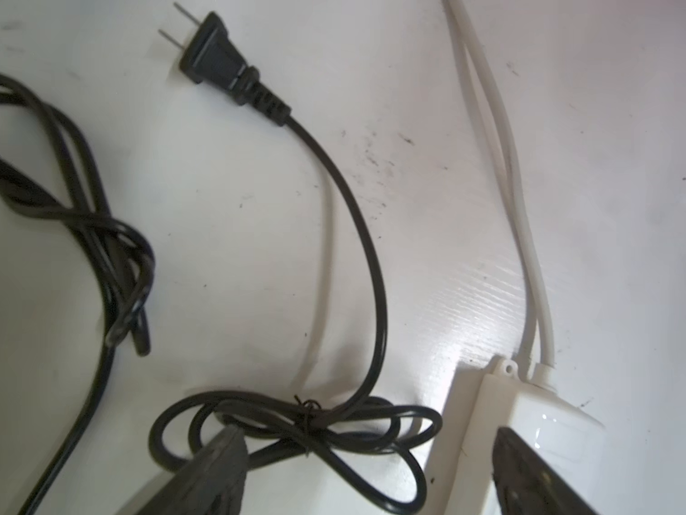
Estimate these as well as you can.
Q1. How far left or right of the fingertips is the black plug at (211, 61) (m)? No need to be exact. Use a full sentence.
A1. Relative to the jaws, the side-to-side position of the black plug at (211, 61) is 0.07m left.

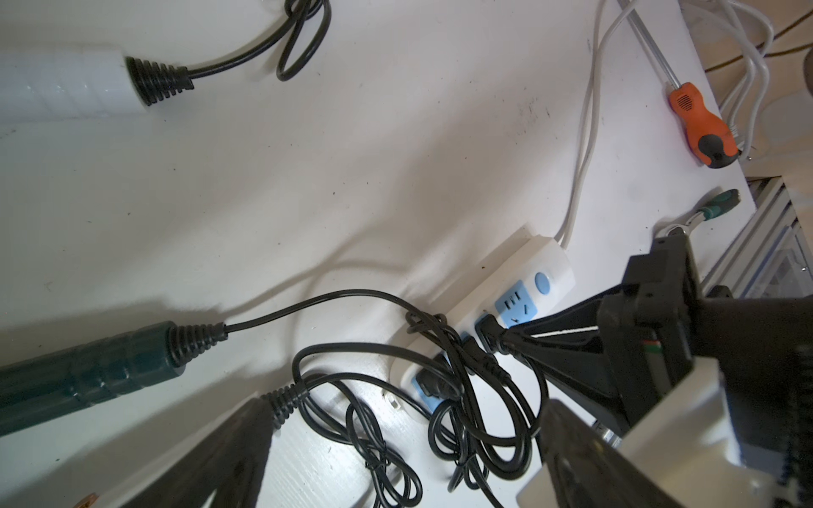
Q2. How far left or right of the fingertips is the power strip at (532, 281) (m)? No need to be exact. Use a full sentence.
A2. Relative to the jaws, the side-to-side position of the power strip at (532, 281) is 0.11m right.

